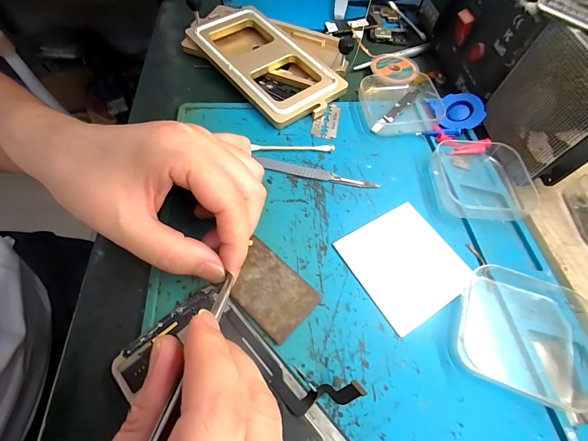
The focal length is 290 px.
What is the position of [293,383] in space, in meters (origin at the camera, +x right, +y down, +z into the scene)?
(0.000, 0.083, 0.150)

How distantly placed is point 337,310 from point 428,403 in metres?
0.063

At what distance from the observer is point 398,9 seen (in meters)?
0.343

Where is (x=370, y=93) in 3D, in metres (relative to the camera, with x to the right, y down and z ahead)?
(0.070, -0.116, 0.267)

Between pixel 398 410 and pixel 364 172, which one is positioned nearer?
pixel 398 410

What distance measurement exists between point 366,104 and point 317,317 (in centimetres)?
19.3

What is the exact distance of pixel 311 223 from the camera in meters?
0.201

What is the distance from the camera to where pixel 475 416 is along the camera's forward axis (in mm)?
148

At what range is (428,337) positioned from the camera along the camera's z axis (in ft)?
0.544

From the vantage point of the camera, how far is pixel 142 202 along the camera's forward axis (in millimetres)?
152

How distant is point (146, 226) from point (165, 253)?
0.055 ft

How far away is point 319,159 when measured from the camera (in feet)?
0.757

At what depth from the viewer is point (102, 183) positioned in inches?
5.80

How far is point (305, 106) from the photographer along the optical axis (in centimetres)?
24.6

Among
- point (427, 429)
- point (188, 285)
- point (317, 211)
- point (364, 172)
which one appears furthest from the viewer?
point (364, 172)

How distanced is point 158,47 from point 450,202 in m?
0.311

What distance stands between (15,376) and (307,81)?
0.361 metres

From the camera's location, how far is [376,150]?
0.238m

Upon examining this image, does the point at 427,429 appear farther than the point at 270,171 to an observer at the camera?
No

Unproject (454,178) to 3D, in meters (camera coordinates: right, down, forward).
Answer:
(0.120, -0.031, 0.219)

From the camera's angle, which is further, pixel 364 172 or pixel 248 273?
pixel 364 172

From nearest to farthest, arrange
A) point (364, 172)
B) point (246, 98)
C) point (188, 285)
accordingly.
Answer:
point (188, 285) → point (364, 172) → point (246, 98)

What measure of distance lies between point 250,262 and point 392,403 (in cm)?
10.7
